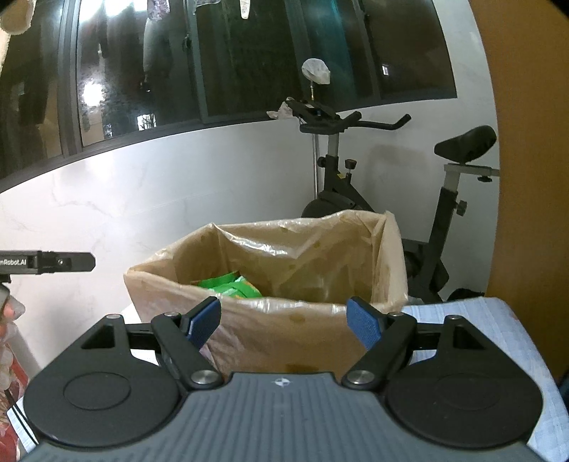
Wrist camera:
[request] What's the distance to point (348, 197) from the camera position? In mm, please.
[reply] 1160 millimeters
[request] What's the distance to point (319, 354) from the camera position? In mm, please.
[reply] 187 millimeters
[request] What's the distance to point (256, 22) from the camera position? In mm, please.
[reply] 1339 millimeters
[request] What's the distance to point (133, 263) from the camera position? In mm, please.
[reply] 1095 millimeters
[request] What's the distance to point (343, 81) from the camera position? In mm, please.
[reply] 1420 millimeters
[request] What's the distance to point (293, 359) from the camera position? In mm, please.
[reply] 200 millimeters
